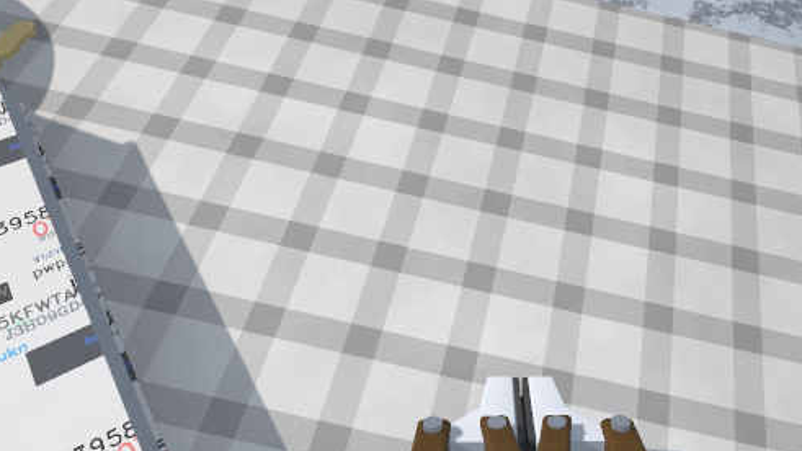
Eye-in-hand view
Pixel [502, 116] sits 11.8 cm from the gripper's fingertips.
Relative to the jaws and in their own frame, the key at [8, 43] is 18.6 cm to the left, 9.3 cm up and 9.5 cm forward.
To be in line with pixel [260, 172], the fingertips should slide 8.9 cm to the left.
The approach-axis offset between the TCP and pixel [260, 172] is 6.6 cm.
Relative to the gripper, pixel [592, 306] is on the right.
